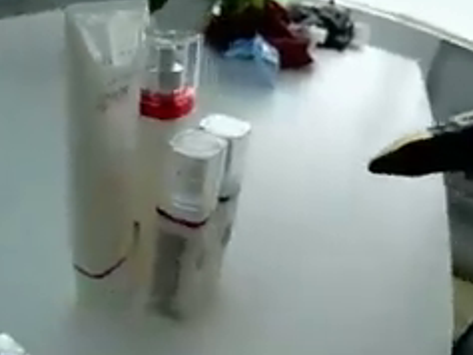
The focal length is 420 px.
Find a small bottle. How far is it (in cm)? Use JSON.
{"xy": [196, 160], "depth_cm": 21.4}
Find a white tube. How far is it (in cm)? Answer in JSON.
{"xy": [102, 30], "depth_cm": 17.9}
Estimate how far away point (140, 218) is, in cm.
28.4
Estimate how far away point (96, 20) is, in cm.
17.4
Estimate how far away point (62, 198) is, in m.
0.37
